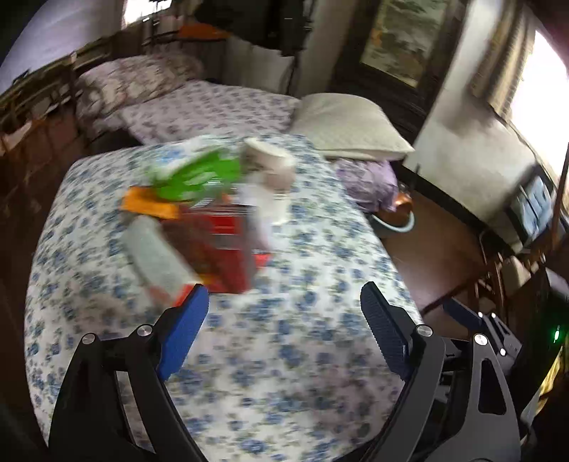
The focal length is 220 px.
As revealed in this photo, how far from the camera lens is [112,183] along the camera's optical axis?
0.247 m

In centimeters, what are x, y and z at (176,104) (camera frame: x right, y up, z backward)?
(-56.4, 64.0, -90.7)

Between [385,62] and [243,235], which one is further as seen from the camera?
[385,62]

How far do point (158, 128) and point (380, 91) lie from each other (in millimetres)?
1112

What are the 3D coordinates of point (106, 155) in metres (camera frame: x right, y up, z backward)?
(-0.318, 0.129, -0.278)

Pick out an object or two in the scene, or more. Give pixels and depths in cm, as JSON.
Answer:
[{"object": "floral bedspread", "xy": [284, 356], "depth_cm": 17.0}]

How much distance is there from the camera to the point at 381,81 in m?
0.923

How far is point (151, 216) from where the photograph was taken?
0.603ft

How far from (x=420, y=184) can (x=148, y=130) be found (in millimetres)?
1719

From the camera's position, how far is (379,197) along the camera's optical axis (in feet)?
1.774

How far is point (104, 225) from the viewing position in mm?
205

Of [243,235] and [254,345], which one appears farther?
[254,345]

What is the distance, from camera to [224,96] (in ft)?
3.391

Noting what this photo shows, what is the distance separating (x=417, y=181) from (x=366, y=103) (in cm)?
91.5

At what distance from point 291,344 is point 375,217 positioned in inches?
31.68

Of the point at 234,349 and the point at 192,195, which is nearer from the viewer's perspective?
the point at 234,349

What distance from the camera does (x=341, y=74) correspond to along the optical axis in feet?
3.209

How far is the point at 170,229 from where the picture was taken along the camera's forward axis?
0.189 metres
